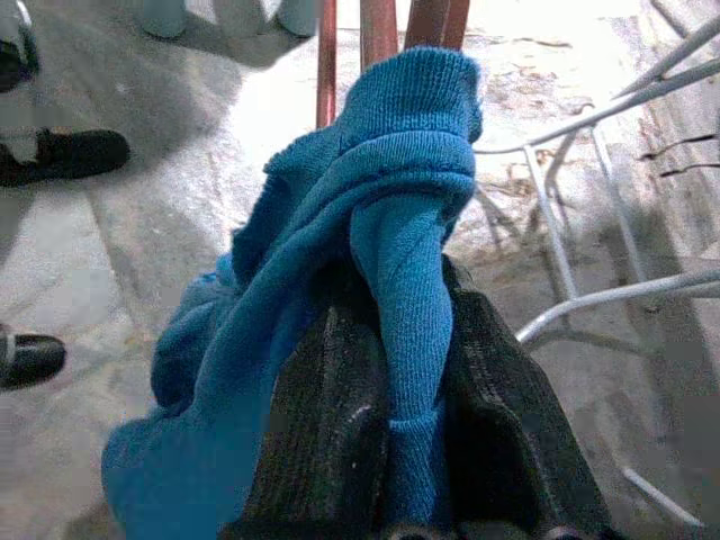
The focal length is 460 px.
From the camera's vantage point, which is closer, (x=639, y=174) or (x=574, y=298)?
(x=574, y=298)

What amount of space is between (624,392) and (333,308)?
1215 millimetres

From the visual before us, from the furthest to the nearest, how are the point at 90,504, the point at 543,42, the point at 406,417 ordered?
the point at 543,42 > the point at 90,504 > the point at 406,417

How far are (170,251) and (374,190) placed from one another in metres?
0.738

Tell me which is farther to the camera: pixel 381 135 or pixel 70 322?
pixel 70 322

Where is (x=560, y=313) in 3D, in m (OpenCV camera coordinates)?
(0.392, 0.095, 0.890)

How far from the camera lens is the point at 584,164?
1.146m

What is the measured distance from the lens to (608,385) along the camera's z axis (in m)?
1.053

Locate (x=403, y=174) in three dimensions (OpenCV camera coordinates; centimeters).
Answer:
(0.6, -1.4, 6.9)

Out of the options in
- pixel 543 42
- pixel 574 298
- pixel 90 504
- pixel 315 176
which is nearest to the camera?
pixel 315 176

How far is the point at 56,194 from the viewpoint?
69.8 cm

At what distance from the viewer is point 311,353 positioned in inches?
2.53

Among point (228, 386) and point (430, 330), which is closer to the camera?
point (430, 330)

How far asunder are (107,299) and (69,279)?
6.1 cm

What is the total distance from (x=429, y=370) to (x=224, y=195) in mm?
774

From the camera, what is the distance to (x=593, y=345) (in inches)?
41.52

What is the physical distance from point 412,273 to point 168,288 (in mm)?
737

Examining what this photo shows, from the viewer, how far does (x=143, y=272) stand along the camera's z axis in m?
0.721

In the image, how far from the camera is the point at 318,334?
0.067m

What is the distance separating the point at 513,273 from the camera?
1.005 meters

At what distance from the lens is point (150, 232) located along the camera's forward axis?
0.734m

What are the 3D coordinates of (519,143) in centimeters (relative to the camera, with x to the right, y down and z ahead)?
(31.2, -23.9, 89.3)

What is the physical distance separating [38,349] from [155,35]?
54.7 centimetres
